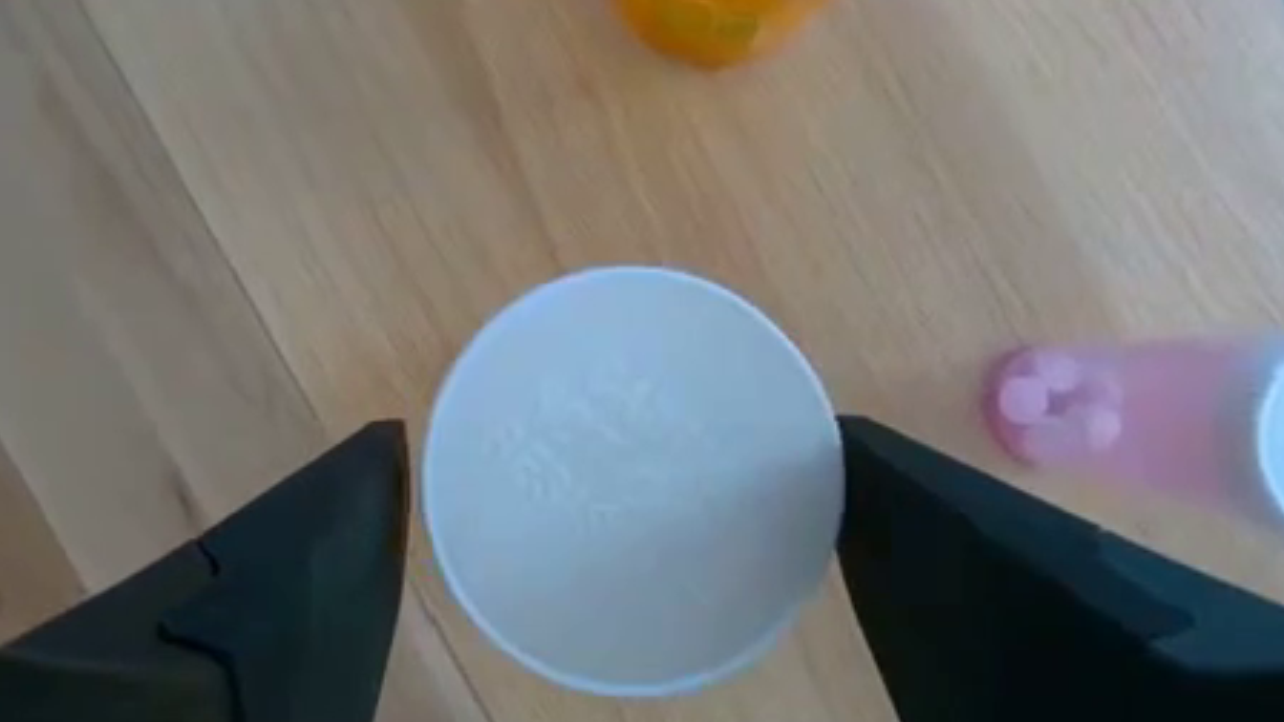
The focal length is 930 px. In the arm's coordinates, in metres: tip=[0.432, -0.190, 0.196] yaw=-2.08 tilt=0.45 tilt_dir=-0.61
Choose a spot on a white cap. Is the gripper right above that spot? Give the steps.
White cap: pixel (637, 477)
Going straight down, the gripper lands at: (633, 458)
Offset right in the picture ~ -0.005 m
Offset up in the picture ~ 0.001 m
Picture right, in the arm's axes = (cos(yaw), sin(yaw)) = (cos(-2.08), sin(-2.08)) = (-0.487, -0.873)
Picture up, in the arm's axes = (-sin(yaw), cos(yaw)) = (0.873, -0.487)
Move = offset right * picture right + offset up * picture up = -0.005 * (-0.487, -0.873) + 0.001 * (0.873, -0.487) = (0.003, 0.004) m
New position = tip + move = (0.432, -0.190) + (0.003, 0.004) = (0.435, -0.186) m
Length of the move = sqrt(0.003**2 + 0.004**2) = 0.005 m
Lined up (within 0.02 m)? 0.005 < 0.02, so yes
